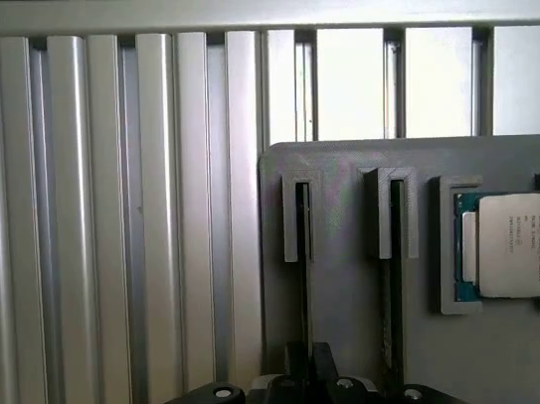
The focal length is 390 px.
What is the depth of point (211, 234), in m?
0.180
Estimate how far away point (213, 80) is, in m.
0.179
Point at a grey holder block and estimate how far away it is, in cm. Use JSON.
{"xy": [448, 184], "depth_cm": 15.9}
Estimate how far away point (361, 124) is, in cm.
17.6
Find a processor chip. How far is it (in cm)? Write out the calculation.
Position in the image: (522, 227)
Edge pixels: (524, 194), (524, 296)
Apparent size = 296 - 194 = 102 px
True size ≈ 4.1 cm
Distance from the camera = focal length · true size / apparent size = 390 · 4.1 / 102 = 15.7 cm
